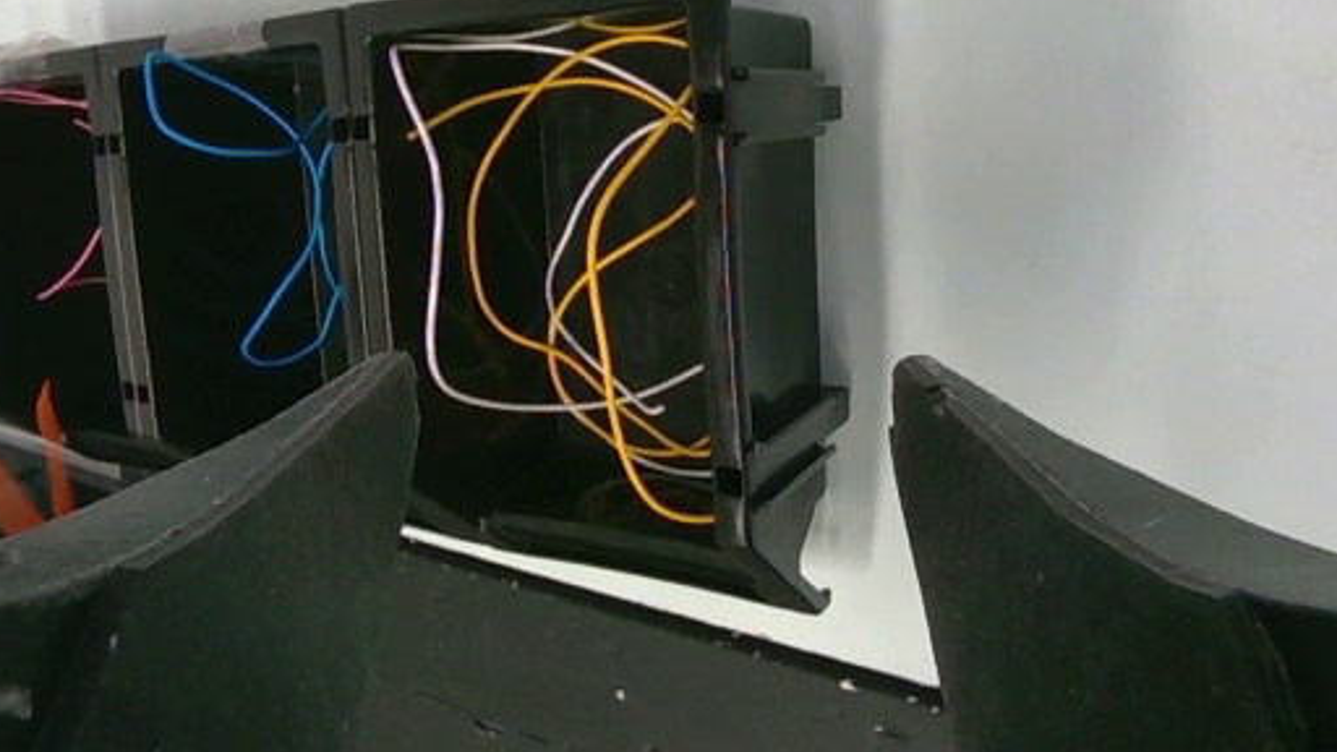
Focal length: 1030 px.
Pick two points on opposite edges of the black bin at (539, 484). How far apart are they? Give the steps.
Physical size ≈ 13.2 cm
Opposite edges: (363, 296), (815, 281)
Size in pixels = √((815 - 363)² + (296 - 281)²) = 452 px
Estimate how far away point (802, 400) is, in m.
0.287
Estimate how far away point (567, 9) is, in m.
0.251
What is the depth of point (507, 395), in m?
0.340
